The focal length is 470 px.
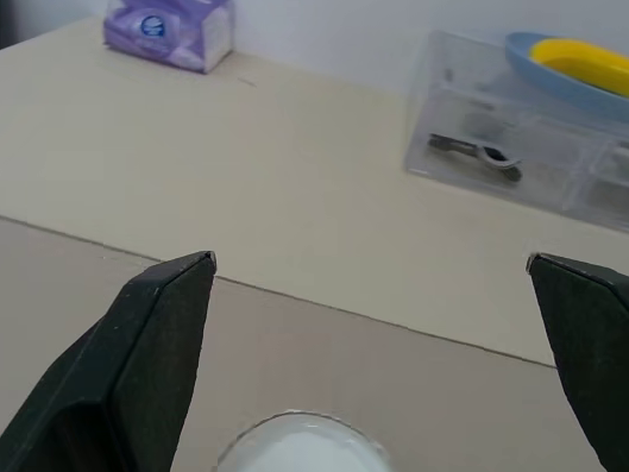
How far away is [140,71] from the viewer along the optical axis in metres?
0.53

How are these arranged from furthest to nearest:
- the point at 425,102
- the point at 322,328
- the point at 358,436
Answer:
1. the point at 425,102
2. the point at 322,328
3. the point at 358,436

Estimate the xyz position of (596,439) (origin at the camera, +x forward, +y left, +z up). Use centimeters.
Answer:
(7.3, -4.5, -3.3)

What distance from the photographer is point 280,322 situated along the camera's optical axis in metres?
0.28

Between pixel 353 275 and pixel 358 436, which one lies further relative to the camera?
pixel 353 275

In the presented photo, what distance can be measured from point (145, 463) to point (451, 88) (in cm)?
42.0

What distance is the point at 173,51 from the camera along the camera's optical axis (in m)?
0.54

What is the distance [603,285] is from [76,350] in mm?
82

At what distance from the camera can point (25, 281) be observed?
10.66 inches

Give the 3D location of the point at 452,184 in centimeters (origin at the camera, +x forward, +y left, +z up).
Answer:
(45.8, -13.5, 5.0)

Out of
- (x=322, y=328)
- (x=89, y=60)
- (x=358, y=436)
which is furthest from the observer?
(x=89, y=60)

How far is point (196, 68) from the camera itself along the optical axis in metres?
0.55

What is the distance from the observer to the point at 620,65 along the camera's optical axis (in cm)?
48.0

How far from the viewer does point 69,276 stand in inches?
11.01

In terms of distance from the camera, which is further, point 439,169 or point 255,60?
point 255,60

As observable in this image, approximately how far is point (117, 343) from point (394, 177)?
15.82 inches

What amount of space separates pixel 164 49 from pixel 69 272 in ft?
1.16

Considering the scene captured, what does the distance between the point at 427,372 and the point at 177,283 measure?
0.707ft

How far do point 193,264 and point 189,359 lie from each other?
0.059 ft

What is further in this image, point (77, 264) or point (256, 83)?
point (256, 83)

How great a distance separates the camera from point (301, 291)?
0.30m

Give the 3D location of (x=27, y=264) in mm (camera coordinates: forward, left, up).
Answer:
(281, 168, -17)

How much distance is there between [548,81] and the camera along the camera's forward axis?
434 millimetres
